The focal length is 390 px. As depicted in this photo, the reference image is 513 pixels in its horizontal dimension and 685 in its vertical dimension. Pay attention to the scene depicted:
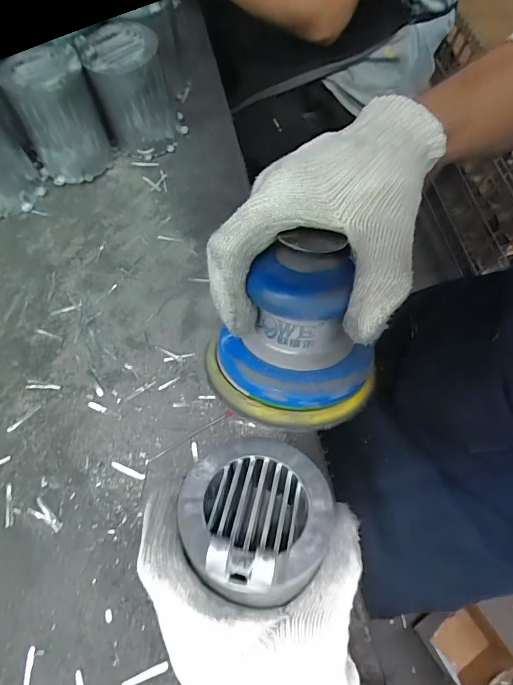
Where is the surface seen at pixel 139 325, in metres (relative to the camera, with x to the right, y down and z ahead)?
(-0.127, -0.018, 0.425)

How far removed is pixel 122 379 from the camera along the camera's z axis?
0.402 metres

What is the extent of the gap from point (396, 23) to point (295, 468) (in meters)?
0.714

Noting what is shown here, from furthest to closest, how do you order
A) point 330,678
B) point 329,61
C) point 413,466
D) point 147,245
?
point 329,61 → point 147,245 → point 413,466 → point 330,678

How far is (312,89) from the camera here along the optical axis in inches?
28.21

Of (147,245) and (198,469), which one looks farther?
(147,245)

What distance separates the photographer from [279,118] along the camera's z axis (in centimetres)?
74.2

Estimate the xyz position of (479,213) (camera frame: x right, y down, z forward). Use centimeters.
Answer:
(69.3, -40.0, 122.7)

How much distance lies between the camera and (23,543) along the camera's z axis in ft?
1.129

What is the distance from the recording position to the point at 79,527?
0.348 meters

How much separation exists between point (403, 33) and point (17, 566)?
2.857ft

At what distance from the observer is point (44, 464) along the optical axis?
0.372 m

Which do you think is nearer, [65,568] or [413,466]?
[65,568]

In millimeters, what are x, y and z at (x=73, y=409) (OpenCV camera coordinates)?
(-181, 67, 392)

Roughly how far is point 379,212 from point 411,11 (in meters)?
0.620

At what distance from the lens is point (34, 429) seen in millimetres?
386

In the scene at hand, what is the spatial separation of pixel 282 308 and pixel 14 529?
1.071ft

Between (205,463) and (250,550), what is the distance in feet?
0.185

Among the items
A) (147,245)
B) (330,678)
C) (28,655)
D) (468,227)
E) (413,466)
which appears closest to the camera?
(330,678)

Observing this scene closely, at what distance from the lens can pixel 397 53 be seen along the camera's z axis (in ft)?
2.219

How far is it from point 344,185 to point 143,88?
1.156 ft

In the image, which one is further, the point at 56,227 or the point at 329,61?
the point at 329,61

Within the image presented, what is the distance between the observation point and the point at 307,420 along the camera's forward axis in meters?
0.227
